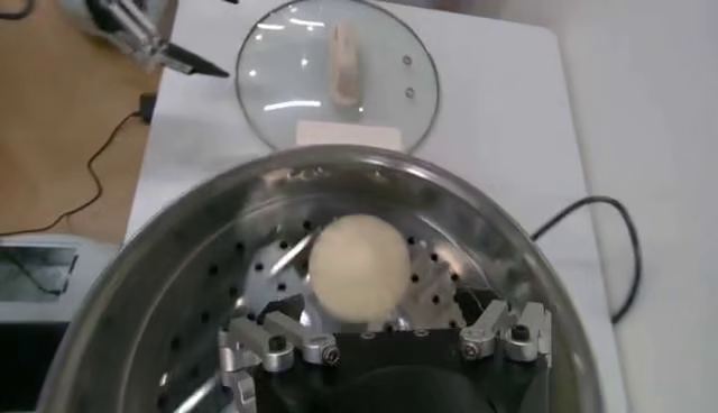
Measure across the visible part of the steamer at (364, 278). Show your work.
Actual span ≈ 26.8 cm
Edge pixels: (100, 279), (556, 278)
Apparent span = √((556 − 100)² + (279 − 278)²) = 456 px
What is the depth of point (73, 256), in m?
0.849
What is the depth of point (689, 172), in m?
0.386
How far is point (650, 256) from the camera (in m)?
0.423
